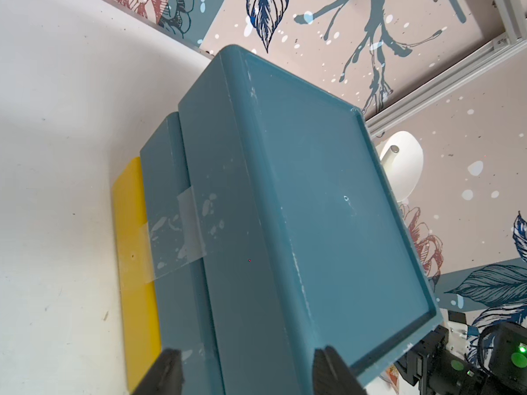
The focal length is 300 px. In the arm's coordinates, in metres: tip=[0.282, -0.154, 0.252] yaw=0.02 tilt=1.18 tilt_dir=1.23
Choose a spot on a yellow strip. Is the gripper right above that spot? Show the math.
Yellow strip: at (141, 333)
Spot straight below the gripper: (64, 381)
Gap right in the image ≈ 0.040 m
Gap up in the image ≈ 0.033 m
Image right, in the arm's axes = (cos(yaw), sin(yaw)) = (cos(0.02), sin(0.02)) = (1.000, 0.020)
Image up, in the arm's axes = (-sin(yaw), cos(yaw)) = (-0.020, 1.000)
Move = gap right × image right + gap up × image up = 0.040 × (1.000, 0.020) + 0.033 × (-0.020, 1.000) = (0.039, 0.034) m
New position = tip + move = (0.282, -0.154) + (0.039, 0.034) = (0.321, -0.120) m
Distance to move = √(0.039² + 0.034²) = 0.052 m
Lined up (within 0.02 m)? 0.052 ≥ 0.02, so no
